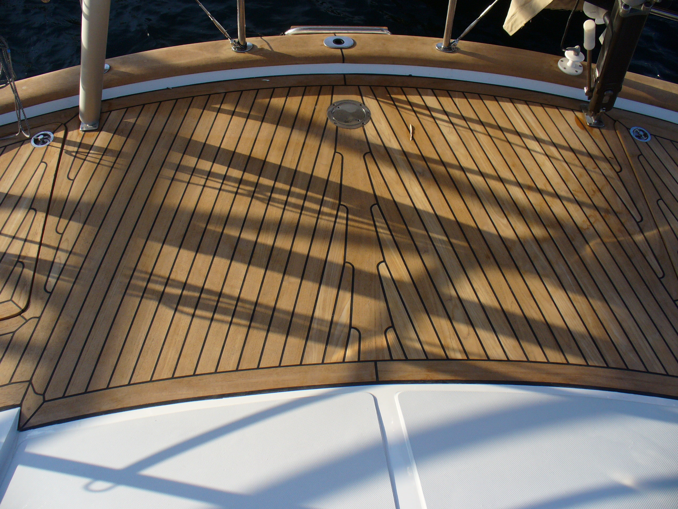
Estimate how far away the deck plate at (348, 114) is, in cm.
235.4
